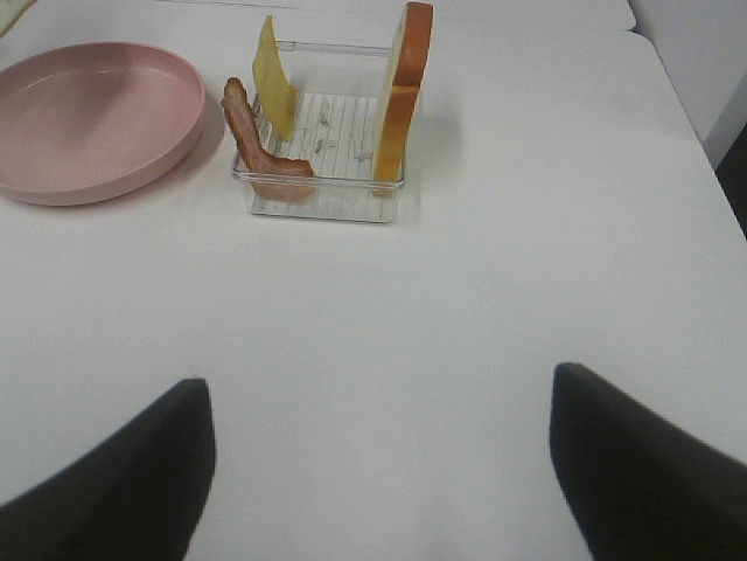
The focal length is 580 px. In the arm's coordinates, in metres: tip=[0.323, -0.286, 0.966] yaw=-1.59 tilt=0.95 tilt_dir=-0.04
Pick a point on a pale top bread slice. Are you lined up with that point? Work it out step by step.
Pale top bread slice: pixel (409, 59)
Spot straight below the gripper: (349, 560)
Error right in the picture ≈ 0.036 m
Error up in the picture ≈ 0.302 m
Picture right, in the arm's axes = (cos(yaw), sin(yaw)) = (cos(-1.59), sin(-1.59)) = (-0.019, -1.000)
Picture up, in the arm's axes = (-sin(yaw), cos(yaw)) = (1.000, -0.019)
Move = error right × picture right + error up × picture up = 0.036 × (-0.019, -1.000) + 0.302 × (1.000, -0.019) = (0.301, -0.042) m
Goal = tip + move = (0.323, -0.286) + (0.301, -0.042) = (0.624, -0.328) m
Length of the move = √(0.301² + (-0.042)²) = 0.304 m
Lined up (within 0.02 m)? 0.304 ≥ 0.02, so no
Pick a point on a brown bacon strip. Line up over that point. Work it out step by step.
Brown bacon strip: pixel (239, 116)
Spot straight below the gripper: (349, 560)
Error right in the picture ≈ -0.088 m
Error up in the picture ≈ 0.293 m
Picture right, in the arm's axes = (cos(yaw), sin(yaw)) = (cos(-1.59), sin(-1.59)) = (-0.019, -1.000)
Picture up, in the arm's axes = (-sin(yaw), cos(yaw)) = (1.000, -0.019)
Move = error right × picture right + error up × picture up = -0.088 × (-0.019, -1.000) + 0.293 × (1.000, -0.019) = (0.295, 0.082) m
Goal = tip + move = (0.323, -0.286) + (0.295, 0.082) = (0.618, -0.204) m
Length of the move = √(0.295² + 0.082²) = 0.306 m
Lined up already (within 0.02 m)? 0.306 ≥ 0.02, so no
